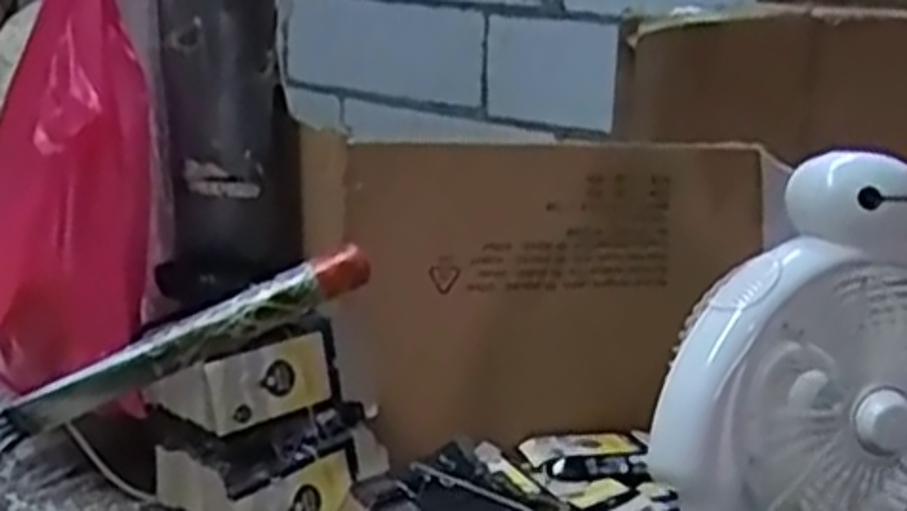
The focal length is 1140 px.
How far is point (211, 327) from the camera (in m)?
0.641
